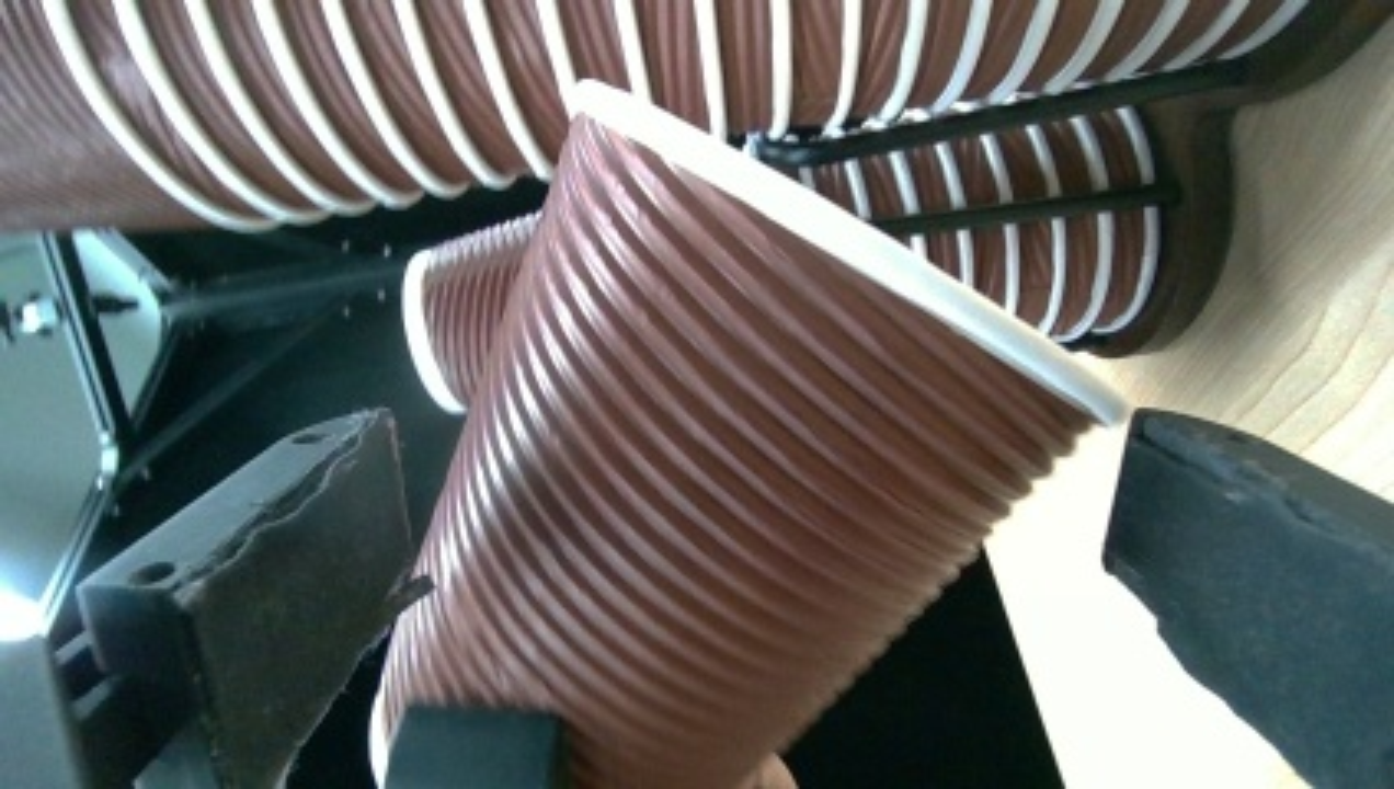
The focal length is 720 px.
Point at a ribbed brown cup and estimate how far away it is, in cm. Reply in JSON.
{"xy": [751, 442], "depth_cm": 8.0}
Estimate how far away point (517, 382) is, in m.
0.096
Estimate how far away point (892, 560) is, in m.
0.089
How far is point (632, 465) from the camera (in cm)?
8.6
